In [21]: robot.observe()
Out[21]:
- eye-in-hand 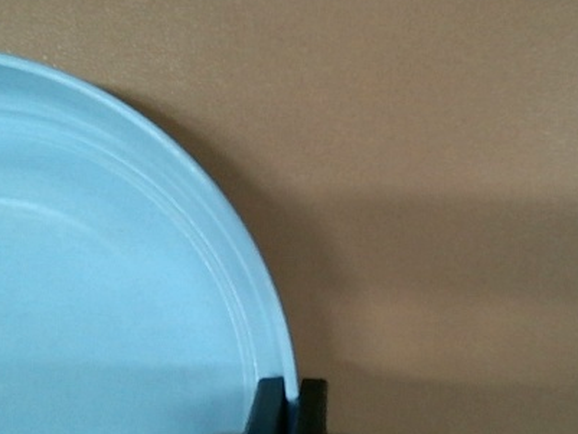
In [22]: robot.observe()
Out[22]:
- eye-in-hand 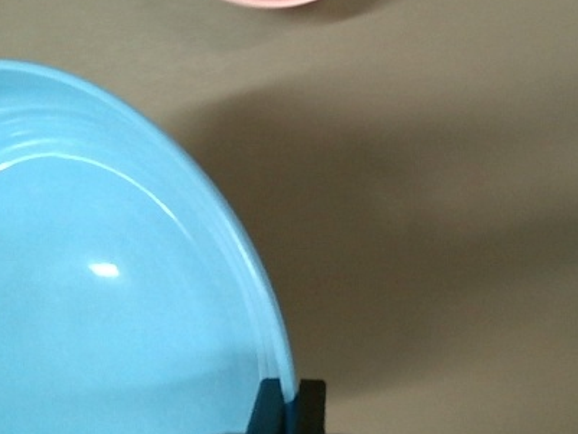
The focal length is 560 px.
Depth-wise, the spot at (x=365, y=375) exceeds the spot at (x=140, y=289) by 202 mm.
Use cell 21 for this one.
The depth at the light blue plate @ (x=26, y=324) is 179 mm.
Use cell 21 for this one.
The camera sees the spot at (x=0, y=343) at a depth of 180 mm.
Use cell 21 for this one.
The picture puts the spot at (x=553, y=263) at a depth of 169 mm.
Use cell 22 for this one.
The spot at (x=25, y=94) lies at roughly 161 mm from the camera.
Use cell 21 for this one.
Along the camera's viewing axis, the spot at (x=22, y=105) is 162 mm out.
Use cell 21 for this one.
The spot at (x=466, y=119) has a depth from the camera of 166 mm.
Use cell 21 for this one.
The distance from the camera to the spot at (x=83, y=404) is 181 mm.
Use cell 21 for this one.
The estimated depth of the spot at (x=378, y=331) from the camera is 175 mm.
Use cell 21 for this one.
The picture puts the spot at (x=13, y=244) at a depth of 175 mm.
